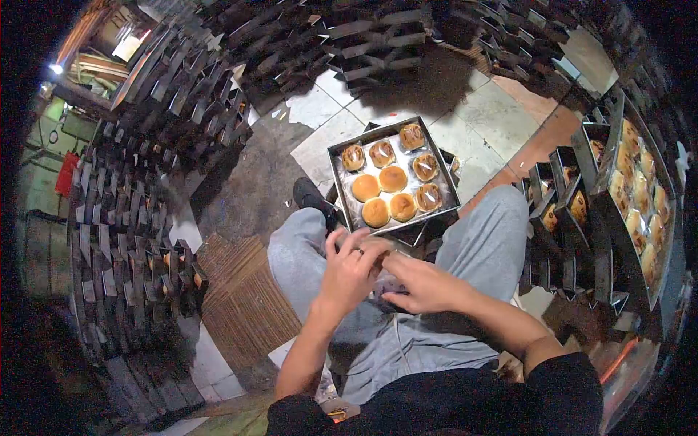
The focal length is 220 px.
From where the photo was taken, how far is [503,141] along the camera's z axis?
0.906 metres

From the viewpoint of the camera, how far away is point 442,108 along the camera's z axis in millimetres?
1013

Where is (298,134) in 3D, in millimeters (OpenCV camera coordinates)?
(-330, -472, 1152)

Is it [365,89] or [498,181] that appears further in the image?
[365,89]

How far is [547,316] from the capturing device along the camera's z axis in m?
0.677

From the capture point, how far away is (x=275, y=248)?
51.7cm

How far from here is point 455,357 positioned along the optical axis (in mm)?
364

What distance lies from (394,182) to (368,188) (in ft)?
0.345

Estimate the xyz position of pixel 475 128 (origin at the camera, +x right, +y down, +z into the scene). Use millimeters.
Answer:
(593, -463, 956)

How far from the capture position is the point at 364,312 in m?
0.497

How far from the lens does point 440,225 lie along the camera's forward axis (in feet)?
3.022

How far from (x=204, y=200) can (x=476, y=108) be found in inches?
70.50

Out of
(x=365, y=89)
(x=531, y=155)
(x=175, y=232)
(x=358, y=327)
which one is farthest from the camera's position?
(x=175, y=232)

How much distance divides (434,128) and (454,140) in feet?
0.403

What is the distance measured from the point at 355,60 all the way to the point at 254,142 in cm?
78.4

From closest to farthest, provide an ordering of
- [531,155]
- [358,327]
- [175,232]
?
[358,327]
[531,155]
[175,232]

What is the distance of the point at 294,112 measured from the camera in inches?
46.51

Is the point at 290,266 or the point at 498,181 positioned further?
the point at 498,181

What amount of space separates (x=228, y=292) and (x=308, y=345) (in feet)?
3.623

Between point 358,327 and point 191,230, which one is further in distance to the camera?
point 191,230

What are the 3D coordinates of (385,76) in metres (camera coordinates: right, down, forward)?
(0.153, -0.787, 1.042)

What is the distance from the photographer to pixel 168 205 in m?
1.258

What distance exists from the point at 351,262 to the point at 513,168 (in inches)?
37.84
